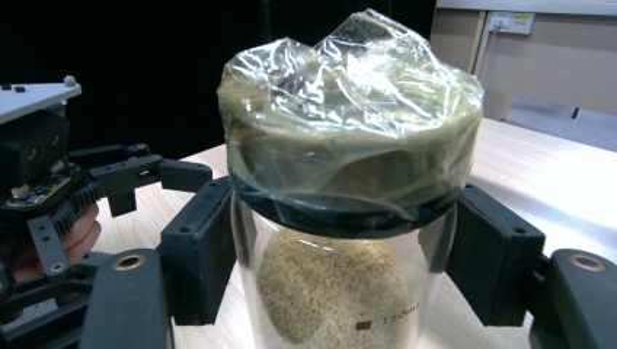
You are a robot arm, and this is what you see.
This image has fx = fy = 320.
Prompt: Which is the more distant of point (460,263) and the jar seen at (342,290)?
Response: point (460,263)

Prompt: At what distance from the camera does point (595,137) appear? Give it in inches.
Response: 69.8

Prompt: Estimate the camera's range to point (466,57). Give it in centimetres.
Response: 160.1

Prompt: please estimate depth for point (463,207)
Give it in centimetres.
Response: 7.9

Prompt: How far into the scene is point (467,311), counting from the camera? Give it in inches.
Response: 9.2

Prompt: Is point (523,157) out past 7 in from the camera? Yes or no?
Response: Yes.

